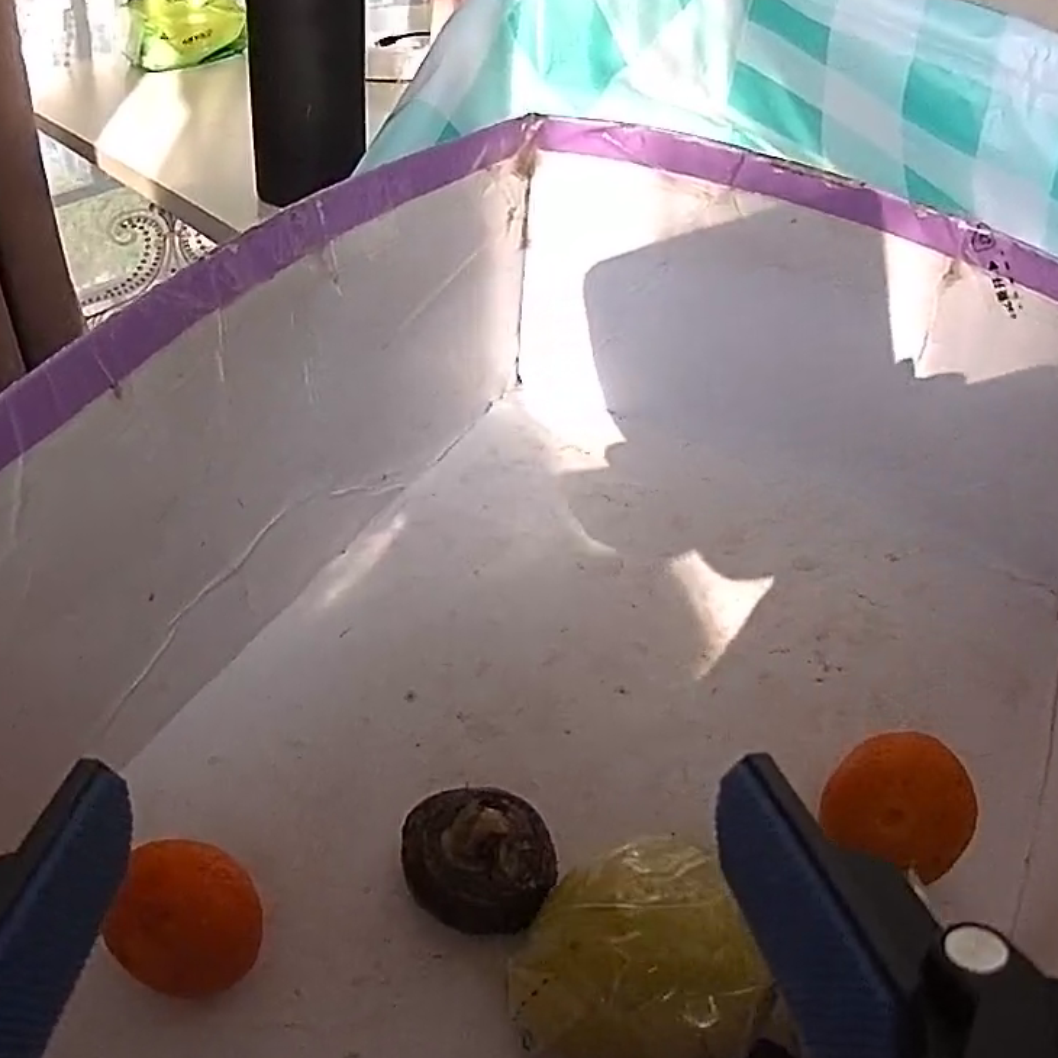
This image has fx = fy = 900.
Question: Before the grasp: does the dark round fruit seen at (474, 852) fit within a 7 centimetres grip aperture? Return a boolean.
Answer: True

Question: Depth estimate for the dark round fruit seen at (474, 852), please. (in centimeters) Answer in a sentence.
Answer: From the viewpoint of this photo, the dark round fruit seen at (474, 852) is 20 centimetres away.

Question: For this image, determine the depth of the green packet seen at (193, 22). (in centimeters) Answer in a sentence.
Answer: From where the picture was taken, the green packet seen at (193, 22) is about 78 centimetres away.

Question: What's the distance between the green packet seen at (193, 22) and the dark round fruit seen at (474, 852) in centimeters? Answer in a sentence.
Answer: The distance from the green packet seen at (193, 22) to the dark round fruit seen at (474, 852) is 87 centimetres.

Question: Checking: how far is the yellow-green fruit seen at (635, 977) from my camera right now in centimeters? Answer in a sentence.
Answer: The range from the camera to the yellow-green fruit seen at (635, 977) is 16 centimetres.

